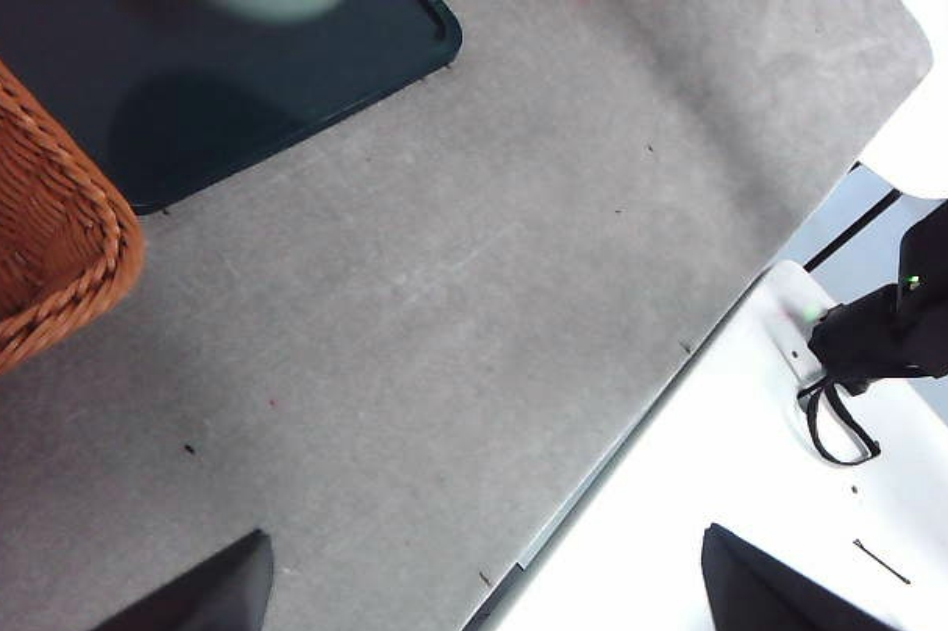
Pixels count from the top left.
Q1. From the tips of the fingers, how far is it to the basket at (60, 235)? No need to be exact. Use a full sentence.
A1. Measured at the fingertips, my distance to the basket is 264 millimetres.

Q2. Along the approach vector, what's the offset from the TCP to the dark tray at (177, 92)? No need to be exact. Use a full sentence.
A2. Counting only the direction the gripper points, the dark tray is ahead of the jaw tips by 301 millimetres.

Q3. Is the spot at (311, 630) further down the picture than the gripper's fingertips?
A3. Yes.

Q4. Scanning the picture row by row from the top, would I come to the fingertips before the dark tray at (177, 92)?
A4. No.

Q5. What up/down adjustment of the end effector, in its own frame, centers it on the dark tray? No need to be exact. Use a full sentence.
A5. In the eye-in-hand camera, the up/down gap between the gripper's aim and the dark tray is 79 millimetres up.

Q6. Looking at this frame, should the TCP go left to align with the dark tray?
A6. yes

